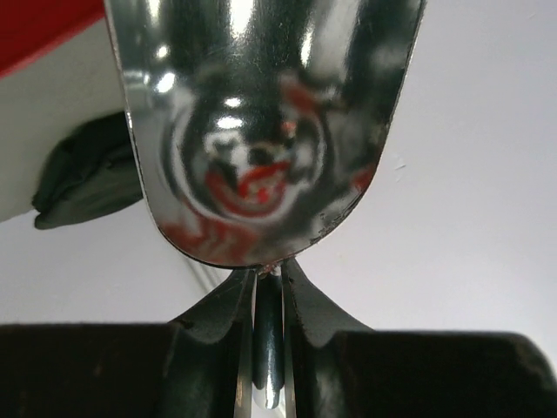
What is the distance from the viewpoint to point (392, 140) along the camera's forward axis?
36.6 centimetres

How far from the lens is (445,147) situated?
34.0 centimetres

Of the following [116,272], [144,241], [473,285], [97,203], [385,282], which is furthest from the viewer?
[144,241]

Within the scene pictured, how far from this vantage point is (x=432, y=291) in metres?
0.412

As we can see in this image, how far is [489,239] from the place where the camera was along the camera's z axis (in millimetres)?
351

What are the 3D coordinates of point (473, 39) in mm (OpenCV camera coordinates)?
(168, -149, 292)

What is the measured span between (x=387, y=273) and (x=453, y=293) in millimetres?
79

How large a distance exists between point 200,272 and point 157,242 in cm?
9.7

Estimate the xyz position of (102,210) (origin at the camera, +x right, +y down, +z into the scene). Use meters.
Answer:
(-0.235, -0.002, 0.452)

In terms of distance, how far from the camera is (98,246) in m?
0.543

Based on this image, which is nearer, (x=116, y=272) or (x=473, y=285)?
(x=473, y=285)

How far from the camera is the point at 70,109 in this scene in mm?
243

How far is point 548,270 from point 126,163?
411mm

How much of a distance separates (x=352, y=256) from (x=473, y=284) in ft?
0.477

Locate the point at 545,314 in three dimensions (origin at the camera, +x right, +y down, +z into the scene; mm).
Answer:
(276, 106, 348)

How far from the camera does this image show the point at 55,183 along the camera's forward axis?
32.8cm

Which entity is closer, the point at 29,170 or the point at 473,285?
the point at 29,170

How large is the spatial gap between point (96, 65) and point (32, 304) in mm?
405

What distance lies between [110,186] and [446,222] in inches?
13.72

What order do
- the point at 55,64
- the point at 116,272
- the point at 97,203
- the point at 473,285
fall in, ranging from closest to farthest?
the point at 55,64, the point at 473,285, the point at 97,203, the point at 116,272

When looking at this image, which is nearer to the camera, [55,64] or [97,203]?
[55,64]

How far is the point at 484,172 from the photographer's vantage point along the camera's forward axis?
328mm

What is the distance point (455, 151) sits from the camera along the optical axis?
13.20 inches
